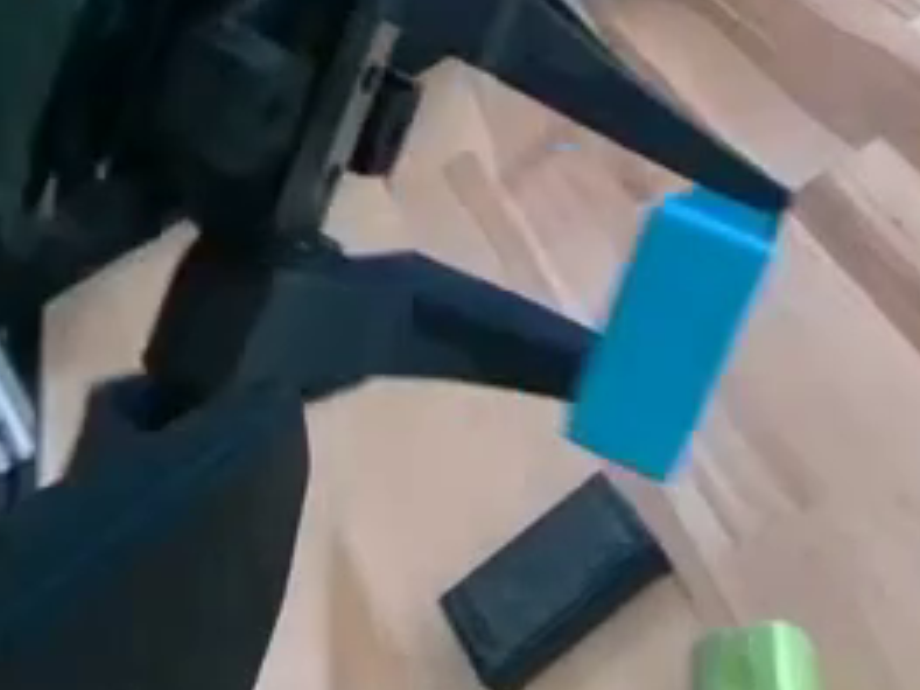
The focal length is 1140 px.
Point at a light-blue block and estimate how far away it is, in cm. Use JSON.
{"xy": [701, 260], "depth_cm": 14.8}
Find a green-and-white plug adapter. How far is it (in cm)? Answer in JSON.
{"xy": [757, 670], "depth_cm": 26.7}
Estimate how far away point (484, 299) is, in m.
0.209
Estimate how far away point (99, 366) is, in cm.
51.6
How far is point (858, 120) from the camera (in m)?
0.428
